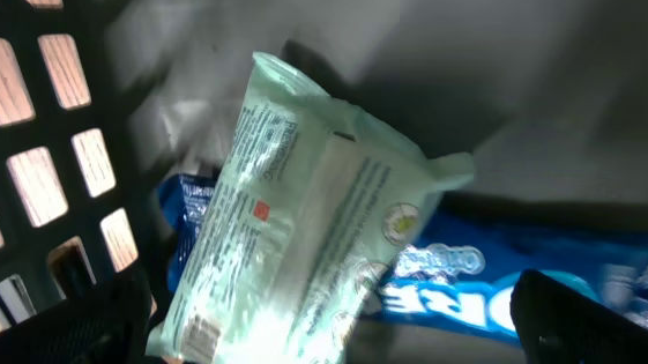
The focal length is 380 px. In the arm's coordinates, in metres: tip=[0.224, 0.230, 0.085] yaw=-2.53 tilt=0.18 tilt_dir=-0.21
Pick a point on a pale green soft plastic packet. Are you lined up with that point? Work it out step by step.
Pale green soft plastic packet: at (329, 188)
Going straight down, the gripper lands at: (334, 239)
Gap right in the image ≈ -0.003 m
Gap up in the image ≈ 0.015 m
Image right, in the arm's axes = (cos(yaw), sin(yaw)) = (cos(-2.53), sin(-2.53)) = (-0.819, -0.574)
Image up, in the arm's axes = (-sin(yaw), cos(yaw)) = (0.574, -0.819)
Move = gap right × image right + gap up × image up = -0.003 × (-0.819, -0.574) + 0.015 × (0.574, -0.819) = (0.011, -0.011) m
Target = tip + move = (0.224, 0.230) + (0.011, -0.011) = (0.235, 0.219) m
Length of the move = √(0.011² + (-0.011)²) = 0.016 m
Lined up (within 0.02 m)? 0.016 < 0.02, so yes
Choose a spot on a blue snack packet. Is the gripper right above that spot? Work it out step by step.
Blue snack packet: at (445, 289)
Going straight down, the gripper lands at: (334, 239)
Gap right in the image ≈ 0.040 m
Gap up in the image ≈ -0.030 m
Image right, in the arm's axes = (cos(yaw), sin(yaw)) = (cos(-2.53), sin(-2.53)) = (-0.819, -0.574)
Image up, in the arm's axes = (-sin(yaw), cos(yaw)) = (0.574, -0.819)
Move = gap right × image right + gap up × image up = 0.040 × (-0.819, -0.574) + (-0.030) × (0.574, -0.819) = (-0.050, 0.002) m
Target = tip + move = (0.224, 0.230) + (-0.050, 0.002) = (0.174, 0.232) m
Length of the move = √((-0.050)² + 0.002²) = 0.050 m
Lined up (within 0.02 m)? 0.050 ≥ 0.02, so no
